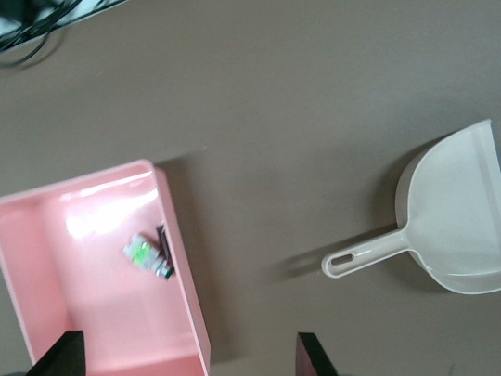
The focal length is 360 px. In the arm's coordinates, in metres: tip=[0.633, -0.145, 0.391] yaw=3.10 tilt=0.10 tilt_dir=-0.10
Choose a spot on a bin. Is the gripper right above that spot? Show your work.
Bin: pixel (185, 279)
Going straight down, the gripper lands at: (233, 236)
Error right in the picture ≈ -0.065 m
Error up in the picture ≈ -0.052 m
Picture right, in the arm's axes = (cos(yaw), sin(yaw)) = (cos(3.10), sin(3.10)) = (-0.999, 0.042)
Picture up, in the arm's axes = (-sin(yaw), cos(yaw)) = (-0.042, -0.999)
Move = error right × picture right + error up × picture up = -0.065 × (-0.999, 0.042) + (-0.052) × (-0.042, -0.999) = (0.067, 0.049) m
Goal = tip + move = (0.633, -0.145) + (0.067, 0.049) = (0.700, -0.096) m
Distance to move = √(0.067² + 0.049²) = 0.083 m
Lined up (within 0.02 m)? 0.083 ≥ 0.02, so no
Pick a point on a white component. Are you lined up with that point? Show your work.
White component: pixel (145, 255)
Going straight down, the gripper lands at: (233, 236)
Error right in the picture ≈ -0.139 m
Error up in the picture ≈ -0.029 m
Picture right, in the arm's axes = (cos(yaw), sin(yaw)) = (cos(3.10), sin(3.10)) = (-0.999, 0.042)
Picture up, in the arm's axes = (-sin(yaw), cos(yaw)) = (-0.042, -0.999)
Move = error right × picture right + error up × picture up = -0.139 × (-0.999, 0.042) + (-0.029) × (-0.042, -0.999) = (0.140, 0.023) m
Goal = tip + move = (0.633, -0.145) + (0.140, 0.023) = (0.773, -0.122) m
Distance to move = √(0.140² + 0.023²) = 0.142 m
Lined up (within 0.02 m)? 0.142 ≥ 0.02, so no
